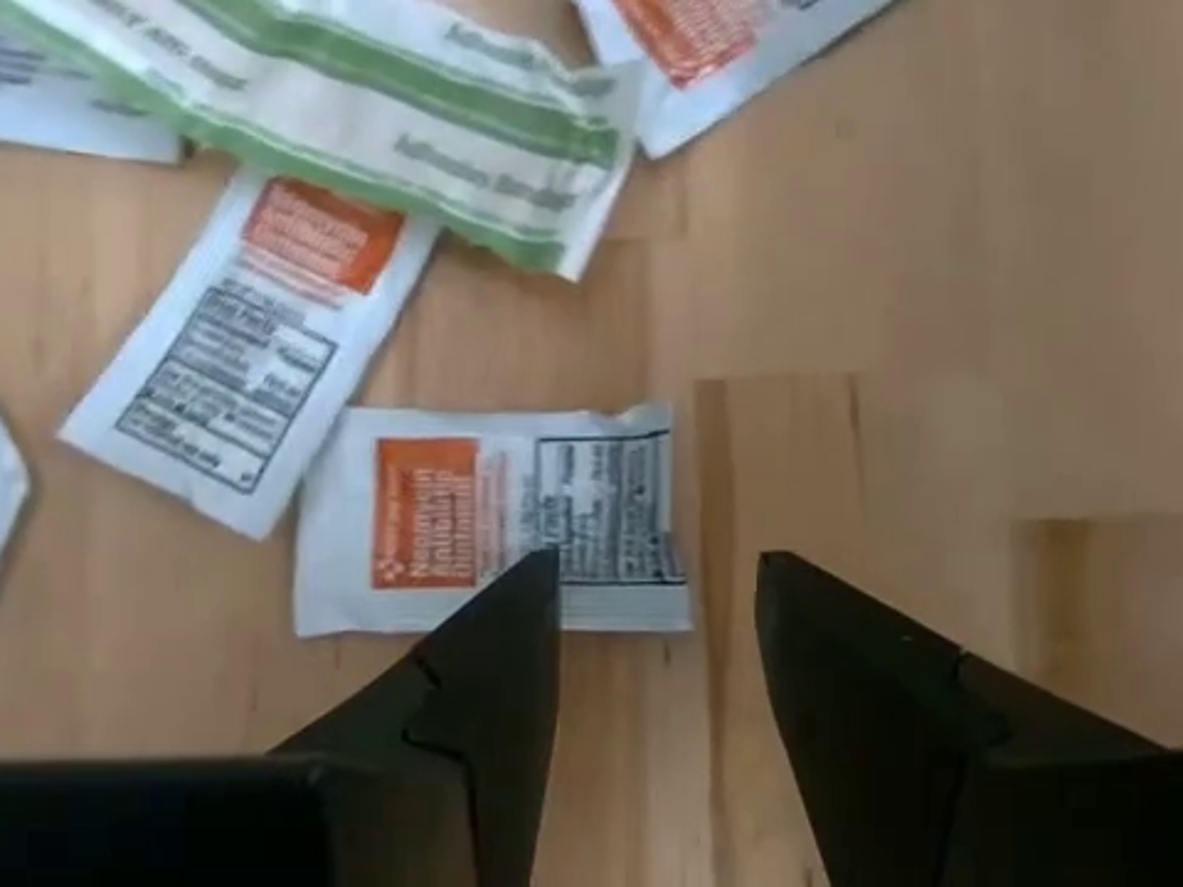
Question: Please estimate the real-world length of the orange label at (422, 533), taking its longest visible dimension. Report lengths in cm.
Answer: 2.1

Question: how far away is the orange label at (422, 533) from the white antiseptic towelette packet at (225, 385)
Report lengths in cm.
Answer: 3.5

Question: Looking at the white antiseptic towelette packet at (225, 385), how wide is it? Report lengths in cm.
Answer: 3.1

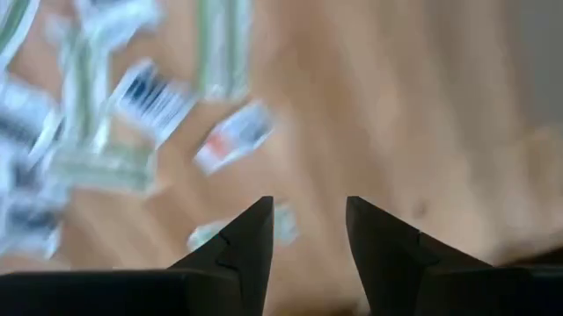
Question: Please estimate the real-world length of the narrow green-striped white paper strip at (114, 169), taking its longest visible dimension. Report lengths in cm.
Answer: 8.0

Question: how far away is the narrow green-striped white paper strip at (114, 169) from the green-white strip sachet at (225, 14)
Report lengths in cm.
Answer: 14.5

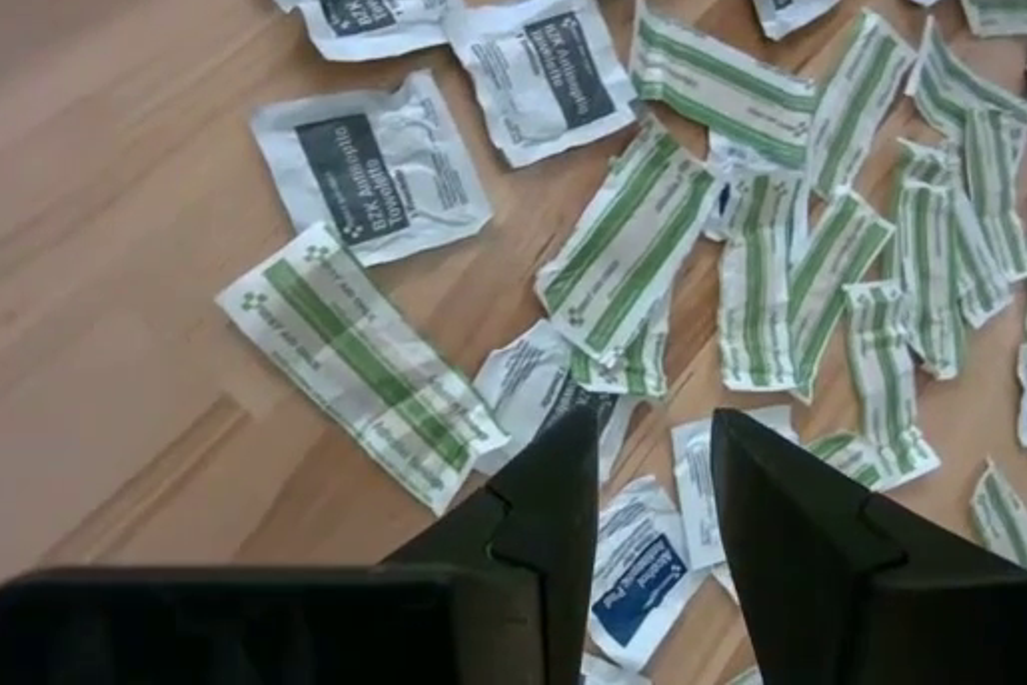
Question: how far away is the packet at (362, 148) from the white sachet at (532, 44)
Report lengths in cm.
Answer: 6.7

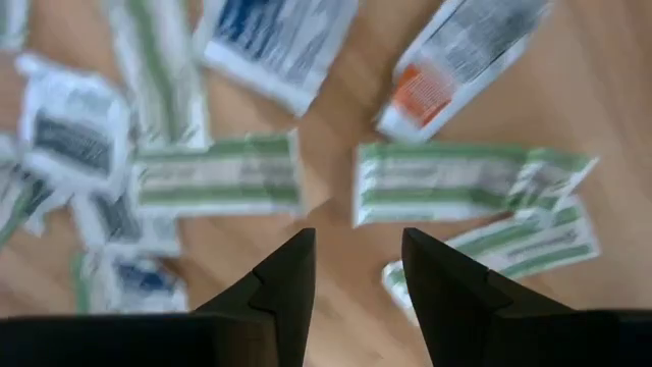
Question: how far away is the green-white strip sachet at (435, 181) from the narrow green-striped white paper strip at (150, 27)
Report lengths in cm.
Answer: 12.5

